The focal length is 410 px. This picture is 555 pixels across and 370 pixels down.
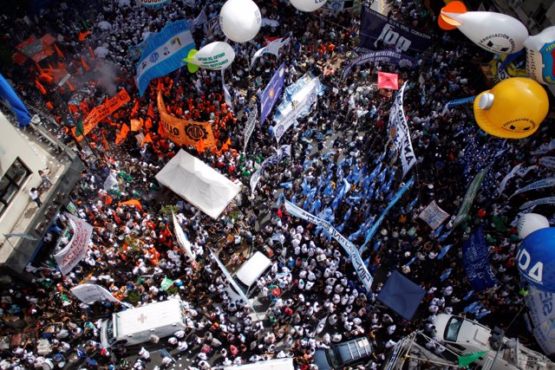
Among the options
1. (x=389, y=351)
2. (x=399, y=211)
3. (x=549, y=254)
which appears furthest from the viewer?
(x=399, y=211)

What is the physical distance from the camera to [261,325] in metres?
15.0

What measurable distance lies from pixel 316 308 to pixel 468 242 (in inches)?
251

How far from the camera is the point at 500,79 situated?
2072cm

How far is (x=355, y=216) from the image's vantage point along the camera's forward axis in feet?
57.8

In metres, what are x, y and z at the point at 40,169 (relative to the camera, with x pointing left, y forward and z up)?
(9.69, 16.70, 0.64)

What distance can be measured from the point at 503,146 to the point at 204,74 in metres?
15.5

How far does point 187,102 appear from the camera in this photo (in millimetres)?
20766

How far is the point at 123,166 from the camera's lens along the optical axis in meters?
19.7

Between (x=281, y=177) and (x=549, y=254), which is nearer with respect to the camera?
(x=549, y=254)

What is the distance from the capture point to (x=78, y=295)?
48.0 ft

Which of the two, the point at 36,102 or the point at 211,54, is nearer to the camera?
the point at 211,54

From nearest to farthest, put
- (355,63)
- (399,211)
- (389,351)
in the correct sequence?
(389,351) < (399,211) < (355,63)

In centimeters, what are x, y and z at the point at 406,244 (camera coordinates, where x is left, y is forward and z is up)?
(-540, 1714, -251)

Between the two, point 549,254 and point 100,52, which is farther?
point 100,52

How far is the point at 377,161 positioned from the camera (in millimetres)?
19500

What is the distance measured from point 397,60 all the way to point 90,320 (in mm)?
19237

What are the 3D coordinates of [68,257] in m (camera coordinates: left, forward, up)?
(7.47, 14.59, -2.60)

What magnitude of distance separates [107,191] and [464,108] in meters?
18.3

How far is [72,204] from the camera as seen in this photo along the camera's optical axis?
58.2 feet

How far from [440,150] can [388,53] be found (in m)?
5.87

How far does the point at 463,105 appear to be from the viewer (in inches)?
853

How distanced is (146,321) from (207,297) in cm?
253
